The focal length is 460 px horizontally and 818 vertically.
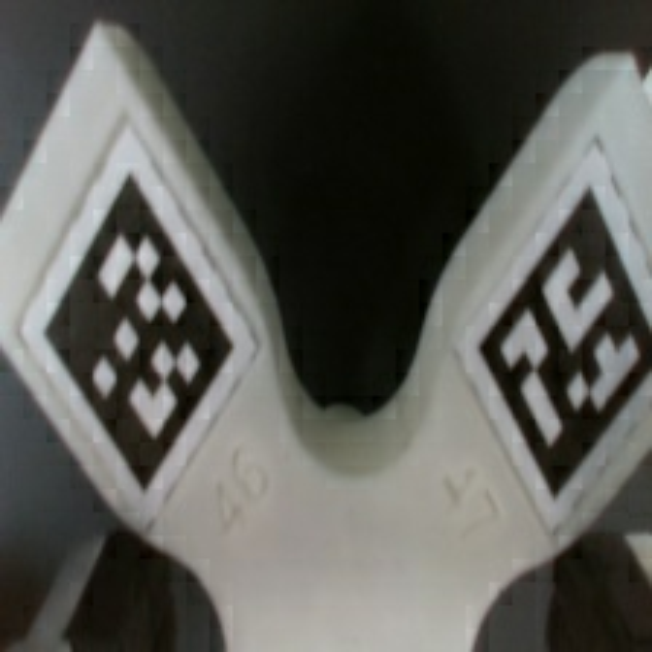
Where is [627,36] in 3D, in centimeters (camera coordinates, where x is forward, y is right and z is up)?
(9.8, 6.3, 3.4)

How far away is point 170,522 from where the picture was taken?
0.240 feet

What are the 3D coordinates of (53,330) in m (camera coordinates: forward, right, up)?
(0.068, -0.041, -0.001)

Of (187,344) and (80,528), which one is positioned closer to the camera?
(187,344)

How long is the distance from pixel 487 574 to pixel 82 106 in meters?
0.072

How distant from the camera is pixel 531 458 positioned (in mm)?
71

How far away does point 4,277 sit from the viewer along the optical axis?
66mm

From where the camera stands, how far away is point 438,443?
7.1cm

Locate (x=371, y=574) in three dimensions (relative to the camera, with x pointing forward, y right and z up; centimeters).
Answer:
(7.5, 0.7, -2.3)

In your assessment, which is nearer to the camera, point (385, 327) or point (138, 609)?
point (138, 609)

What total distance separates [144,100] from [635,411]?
0.076 meters

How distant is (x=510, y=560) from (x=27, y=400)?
0.361 ft

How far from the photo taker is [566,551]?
7.4 centimetres

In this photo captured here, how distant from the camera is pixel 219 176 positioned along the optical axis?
4.02 inches

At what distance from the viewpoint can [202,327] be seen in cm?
6.8

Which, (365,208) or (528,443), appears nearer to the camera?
(528,443)

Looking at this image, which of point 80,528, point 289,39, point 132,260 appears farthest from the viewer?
point 80,528

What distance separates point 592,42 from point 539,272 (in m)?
0.051

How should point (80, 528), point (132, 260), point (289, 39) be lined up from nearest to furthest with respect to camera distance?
point (132, 260)
point (289, 39)
point (80, 528)

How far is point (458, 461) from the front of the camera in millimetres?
71

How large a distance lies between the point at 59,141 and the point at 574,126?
0.071 meters

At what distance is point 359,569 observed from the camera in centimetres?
7.4

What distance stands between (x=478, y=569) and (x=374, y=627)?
0.018 m
